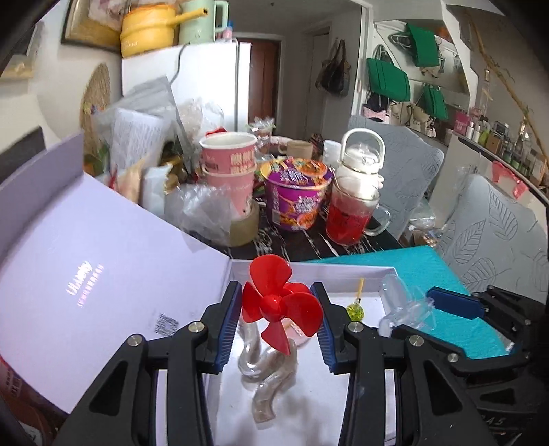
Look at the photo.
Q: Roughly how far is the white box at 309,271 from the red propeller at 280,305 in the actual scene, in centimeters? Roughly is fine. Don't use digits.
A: Sixteen centimetres.
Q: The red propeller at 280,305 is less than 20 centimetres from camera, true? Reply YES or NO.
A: YES.
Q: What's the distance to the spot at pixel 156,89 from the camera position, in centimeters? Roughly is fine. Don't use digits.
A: Twenty-eight centimetres.
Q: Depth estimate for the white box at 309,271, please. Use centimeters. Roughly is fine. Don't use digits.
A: Twenty-six centimetres.
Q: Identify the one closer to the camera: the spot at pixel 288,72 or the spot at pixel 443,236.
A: The spot at pixel 443,236.
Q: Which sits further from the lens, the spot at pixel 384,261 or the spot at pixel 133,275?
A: The spot at pixel 384,261.
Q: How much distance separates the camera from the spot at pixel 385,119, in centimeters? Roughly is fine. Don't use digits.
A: One hundred forty-four centimetres.
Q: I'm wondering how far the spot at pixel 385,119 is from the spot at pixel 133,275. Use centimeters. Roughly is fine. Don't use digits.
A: One hundred ninety-six centimetres.
